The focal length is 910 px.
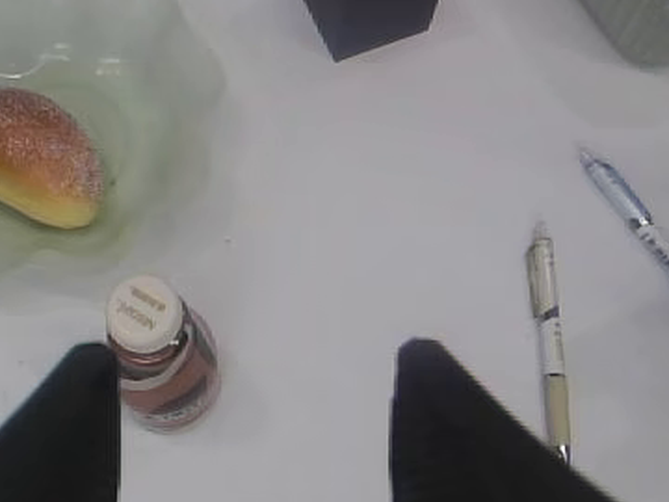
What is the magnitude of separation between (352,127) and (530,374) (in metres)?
0.188

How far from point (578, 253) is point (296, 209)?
0.574 ft

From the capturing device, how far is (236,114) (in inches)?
23.60

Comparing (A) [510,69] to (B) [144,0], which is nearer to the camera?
(B) [144,0]

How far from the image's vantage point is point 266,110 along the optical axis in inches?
23.71

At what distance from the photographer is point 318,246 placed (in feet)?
1.880

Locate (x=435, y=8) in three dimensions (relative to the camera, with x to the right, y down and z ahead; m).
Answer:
(0.067, -0.161, 0.608)

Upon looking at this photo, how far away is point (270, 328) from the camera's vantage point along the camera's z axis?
553mm

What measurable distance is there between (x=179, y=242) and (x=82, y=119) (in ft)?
0.356

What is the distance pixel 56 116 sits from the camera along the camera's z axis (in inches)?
20.89

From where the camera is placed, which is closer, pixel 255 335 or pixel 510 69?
pixel 255 335

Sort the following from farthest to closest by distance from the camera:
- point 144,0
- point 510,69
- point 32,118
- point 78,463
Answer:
point 510,69, point 144,0, point 32,118, point 78,463

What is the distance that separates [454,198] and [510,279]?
61mm

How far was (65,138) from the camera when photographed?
52.3cm

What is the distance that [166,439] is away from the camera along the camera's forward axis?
0.526 metres

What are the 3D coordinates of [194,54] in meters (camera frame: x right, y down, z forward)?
(-0.087, -0.122, 0.555)

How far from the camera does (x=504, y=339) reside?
563 mm
